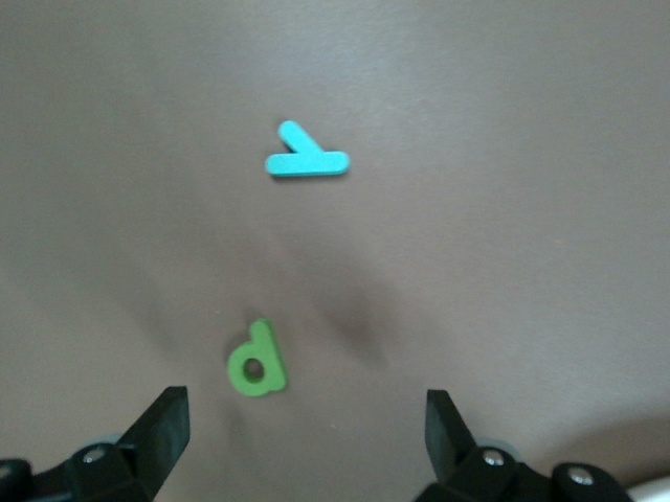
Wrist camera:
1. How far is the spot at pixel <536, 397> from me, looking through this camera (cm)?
17.9 centimetres
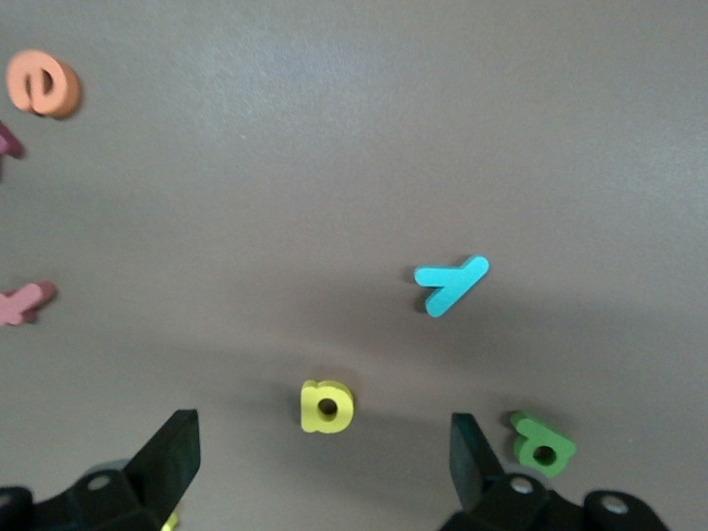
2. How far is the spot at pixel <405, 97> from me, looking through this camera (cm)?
18.9 centimetres
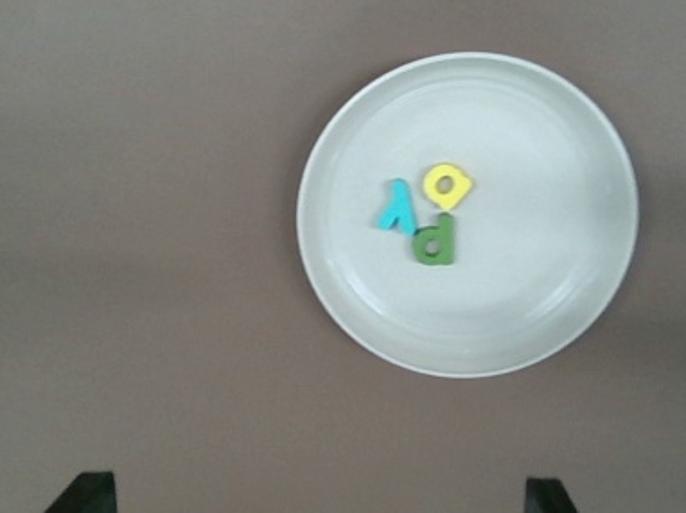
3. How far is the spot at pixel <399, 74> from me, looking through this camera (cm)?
38.0 centimetres
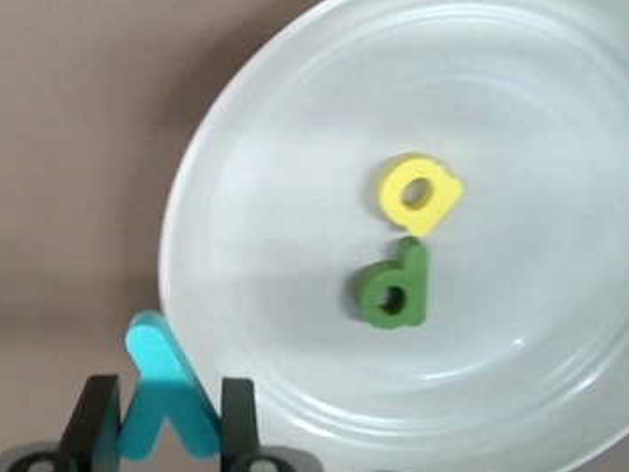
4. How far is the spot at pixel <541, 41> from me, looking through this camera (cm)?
22.6 centimetres
